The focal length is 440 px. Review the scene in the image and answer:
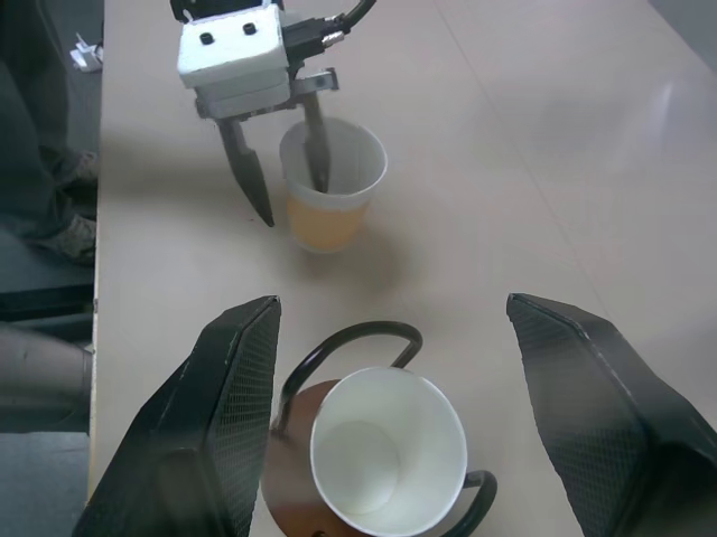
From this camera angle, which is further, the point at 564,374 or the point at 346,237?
the point at 346,237

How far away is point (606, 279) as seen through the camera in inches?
15.51

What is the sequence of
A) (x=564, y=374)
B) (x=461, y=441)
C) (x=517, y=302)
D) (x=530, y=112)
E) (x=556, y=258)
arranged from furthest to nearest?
(x=530, y=112)
(x=556, y=258)
(x=461, y=441)
(x=517, y=302)
(x=564, y=374)

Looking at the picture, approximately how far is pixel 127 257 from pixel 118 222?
0.035 m

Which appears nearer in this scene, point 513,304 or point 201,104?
point 513,304

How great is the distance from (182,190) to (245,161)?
0.349ft

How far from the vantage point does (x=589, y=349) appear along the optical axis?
72 millimetres

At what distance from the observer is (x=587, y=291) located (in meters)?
0.383

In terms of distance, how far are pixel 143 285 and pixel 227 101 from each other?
7.04 inches

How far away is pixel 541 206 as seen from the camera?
42.5 cm

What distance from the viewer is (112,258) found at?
0.324 meters

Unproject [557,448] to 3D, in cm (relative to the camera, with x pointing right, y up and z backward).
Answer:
(3.7, -3.2, -7.9)

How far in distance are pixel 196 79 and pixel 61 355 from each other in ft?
1.105

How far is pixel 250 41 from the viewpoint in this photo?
184 millimetres

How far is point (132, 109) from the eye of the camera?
1.314 feet

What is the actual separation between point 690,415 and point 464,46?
1.877 ft

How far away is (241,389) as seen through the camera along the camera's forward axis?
0.238 ft

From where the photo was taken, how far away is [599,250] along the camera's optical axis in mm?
410

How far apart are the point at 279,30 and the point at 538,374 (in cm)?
17.4

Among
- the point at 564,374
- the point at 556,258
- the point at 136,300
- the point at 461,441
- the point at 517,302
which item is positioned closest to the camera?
the point at 564,374

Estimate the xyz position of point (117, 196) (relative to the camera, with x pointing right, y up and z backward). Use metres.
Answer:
(-0.189, 0.058, -0.352)

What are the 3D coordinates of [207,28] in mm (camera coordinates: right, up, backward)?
(-64, 105, -192)
